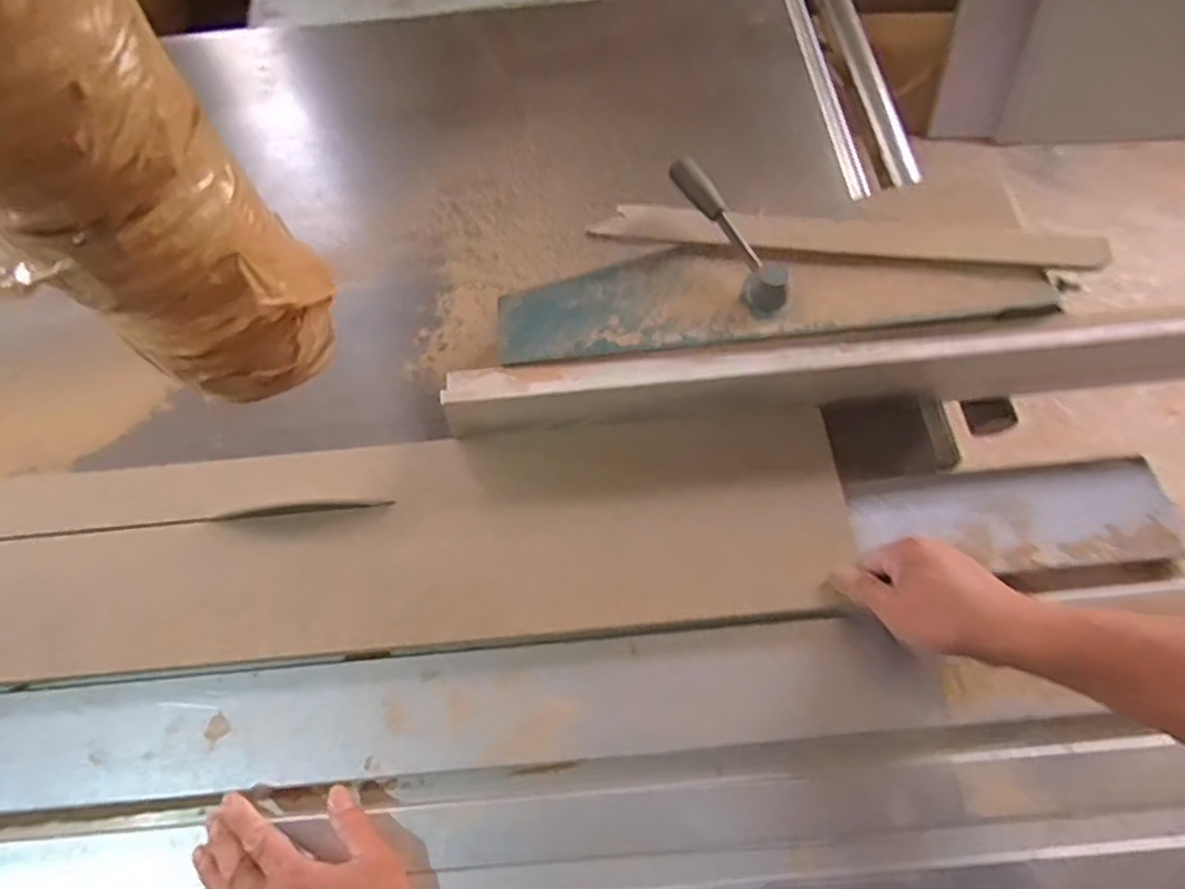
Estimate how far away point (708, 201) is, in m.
0.575
